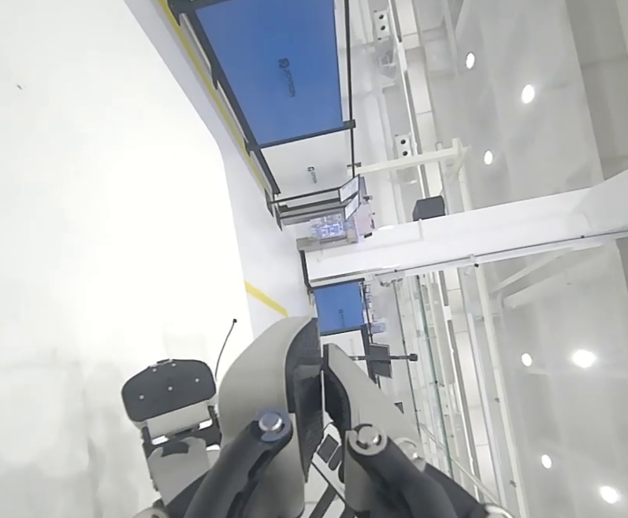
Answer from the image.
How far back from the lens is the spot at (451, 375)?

It's about 183.6in away.

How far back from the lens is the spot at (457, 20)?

It's about 202.2in away.

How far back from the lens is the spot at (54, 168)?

It's about 10.9in away.

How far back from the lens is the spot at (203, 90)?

It's about 87.6in away.

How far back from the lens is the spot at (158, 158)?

It's about 17.6in away.

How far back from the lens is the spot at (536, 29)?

It's about 150.1in away.

